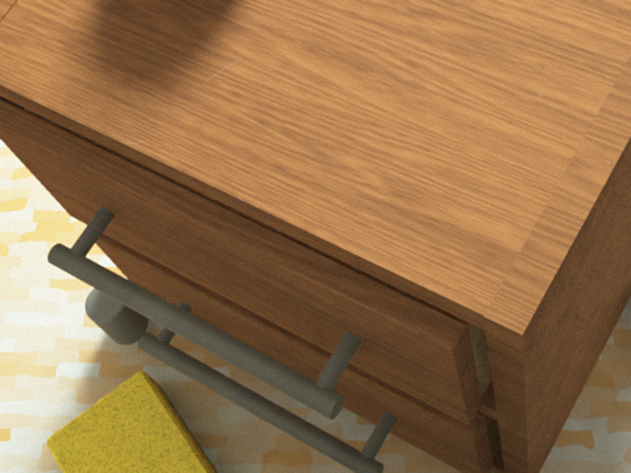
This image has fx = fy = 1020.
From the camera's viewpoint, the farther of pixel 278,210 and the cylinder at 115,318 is the cylinder at 115,318.
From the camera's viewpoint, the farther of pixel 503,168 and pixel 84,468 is pixel 84,468.
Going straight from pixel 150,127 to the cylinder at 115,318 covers twenty-four centimetres.
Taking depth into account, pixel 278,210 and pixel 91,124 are nine centimetres apart.
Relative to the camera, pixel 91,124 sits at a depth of forty-three centimetres.
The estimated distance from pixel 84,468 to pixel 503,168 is thirty-five centimetres.
